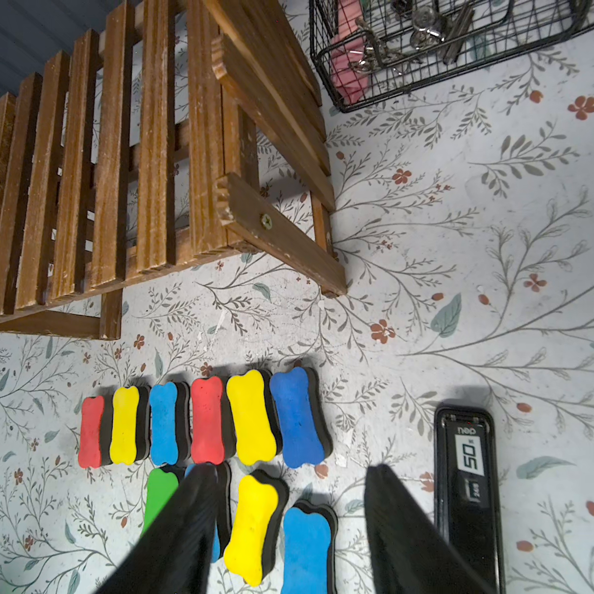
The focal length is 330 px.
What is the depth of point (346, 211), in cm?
31.0
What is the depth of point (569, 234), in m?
0.232
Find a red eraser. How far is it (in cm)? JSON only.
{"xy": [214, 434], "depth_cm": 30.3}
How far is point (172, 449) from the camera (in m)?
0.321
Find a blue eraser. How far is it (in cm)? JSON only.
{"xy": [306, 440], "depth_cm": 26.5}
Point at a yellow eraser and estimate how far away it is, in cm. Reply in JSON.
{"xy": [257, 446], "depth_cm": 28.4}
